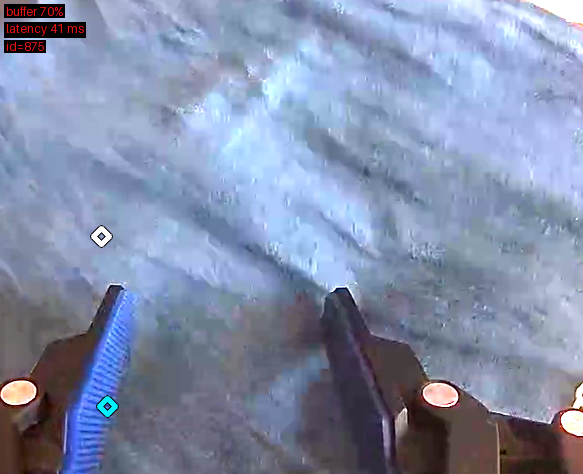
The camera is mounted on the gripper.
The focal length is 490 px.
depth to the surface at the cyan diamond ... 9 centimetres
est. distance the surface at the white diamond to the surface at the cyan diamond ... 6 centimetres
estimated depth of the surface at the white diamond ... 14 centimetres
